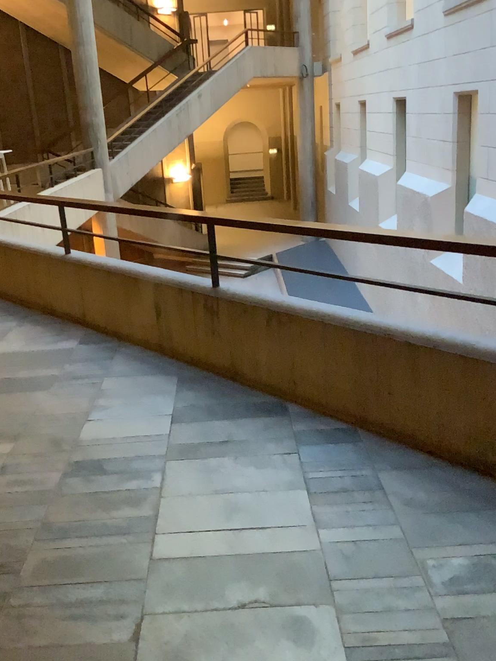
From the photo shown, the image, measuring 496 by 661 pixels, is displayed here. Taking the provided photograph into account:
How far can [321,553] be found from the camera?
2.42 metres

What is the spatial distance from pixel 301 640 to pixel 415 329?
150 centimetres

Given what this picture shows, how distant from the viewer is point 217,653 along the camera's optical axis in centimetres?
203

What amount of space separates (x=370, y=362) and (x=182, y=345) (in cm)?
146

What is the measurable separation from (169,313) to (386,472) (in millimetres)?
1951

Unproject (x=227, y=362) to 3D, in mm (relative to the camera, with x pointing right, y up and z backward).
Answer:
(-120, -185, -4037)

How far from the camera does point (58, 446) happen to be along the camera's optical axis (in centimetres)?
327

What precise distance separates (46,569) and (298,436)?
1323 mm

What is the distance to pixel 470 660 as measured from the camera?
197 cm

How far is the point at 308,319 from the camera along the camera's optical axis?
349 cm

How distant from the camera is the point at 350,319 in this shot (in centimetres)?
331

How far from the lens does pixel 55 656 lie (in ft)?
6.70

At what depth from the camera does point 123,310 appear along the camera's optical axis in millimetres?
4752

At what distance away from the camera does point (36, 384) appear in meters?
4.03

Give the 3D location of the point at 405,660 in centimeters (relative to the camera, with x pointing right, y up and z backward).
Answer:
(43, -91, -197)

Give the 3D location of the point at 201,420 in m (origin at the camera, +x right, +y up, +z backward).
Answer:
(-0.23, -0.45, -3.49)

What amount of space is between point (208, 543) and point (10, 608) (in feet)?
2.25

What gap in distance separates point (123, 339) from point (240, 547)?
100 inches
